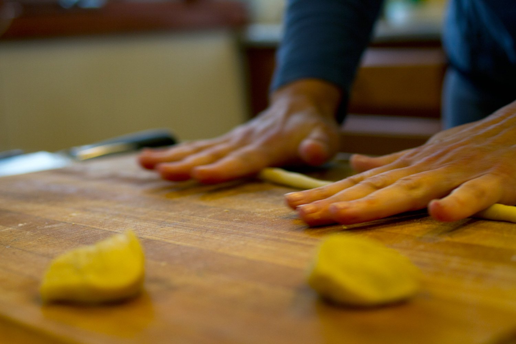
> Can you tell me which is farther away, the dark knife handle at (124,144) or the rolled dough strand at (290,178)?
dark knife handle
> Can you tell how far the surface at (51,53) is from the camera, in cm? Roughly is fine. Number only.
122
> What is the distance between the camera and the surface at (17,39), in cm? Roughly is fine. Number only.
116
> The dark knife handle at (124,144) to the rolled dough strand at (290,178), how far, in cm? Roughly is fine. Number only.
26
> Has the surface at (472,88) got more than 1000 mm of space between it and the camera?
no
